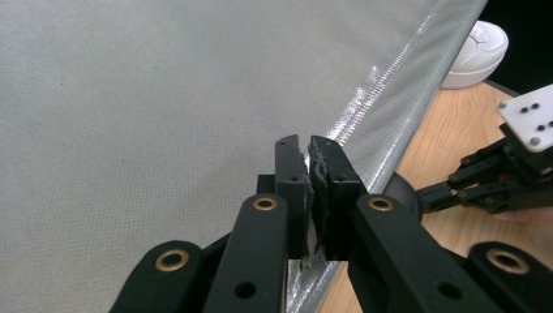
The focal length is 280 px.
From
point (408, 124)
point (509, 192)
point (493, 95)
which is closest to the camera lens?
point (408, 124)

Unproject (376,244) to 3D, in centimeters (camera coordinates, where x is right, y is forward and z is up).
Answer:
(2.2, 6.3, -2.0)

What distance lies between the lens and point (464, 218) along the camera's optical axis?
328 millimetres

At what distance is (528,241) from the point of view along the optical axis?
1.059ft

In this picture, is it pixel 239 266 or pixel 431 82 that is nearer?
pixel 239 266

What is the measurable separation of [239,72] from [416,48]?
11.2cm

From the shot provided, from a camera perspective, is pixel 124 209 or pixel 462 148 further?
pixel 462 148

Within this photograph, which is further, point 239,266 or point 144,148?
point 144,148

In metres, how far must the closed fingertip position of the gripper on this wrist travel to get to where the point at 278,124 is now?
0.065

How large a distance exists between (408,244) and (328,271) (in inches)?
1.44

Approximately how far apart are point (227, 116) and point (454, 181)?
250 mm

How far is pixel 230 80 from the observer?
0.185 m

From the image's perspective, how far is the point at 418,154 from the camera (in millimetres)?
368

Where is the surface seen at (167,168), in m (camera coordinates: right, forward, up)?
(-0.060, 0.155, -0.007)

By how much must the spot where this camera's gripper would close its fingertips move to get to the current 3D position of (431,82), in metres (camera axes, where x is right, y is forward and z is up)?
(0.072, 0.036, 0.047)

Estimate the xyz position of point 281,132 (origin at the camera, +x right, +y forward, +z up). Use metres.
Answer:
(0.003, 0.170, 0.015)

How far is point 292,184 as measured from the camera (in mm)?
81

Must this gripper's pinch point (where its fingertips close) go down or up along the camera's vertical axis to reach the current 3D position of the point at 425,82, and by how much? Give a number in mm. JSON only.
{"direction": "up", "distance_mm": 46}

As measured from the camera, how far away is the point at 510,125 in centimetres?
22.9

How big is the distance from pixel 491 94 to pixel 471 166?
239 mm

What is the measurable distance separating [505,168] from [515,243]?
0.115 metres

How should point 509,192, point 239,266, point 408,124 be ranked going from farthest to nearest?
1. point 509,192
2. point 408,124
3. point 239,266

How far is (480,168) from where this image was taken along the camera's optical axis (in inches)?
10.92

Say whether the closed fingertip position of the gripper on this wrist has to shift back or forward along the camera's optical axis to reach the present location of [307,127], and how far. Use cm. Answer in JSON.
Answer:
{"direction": "forward", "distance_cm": 5.4}

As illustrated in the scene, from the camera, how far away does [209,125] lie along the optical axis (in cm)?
17.0

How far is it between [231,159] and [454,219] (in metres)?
0.292

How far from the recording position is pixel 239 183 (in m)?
0.155
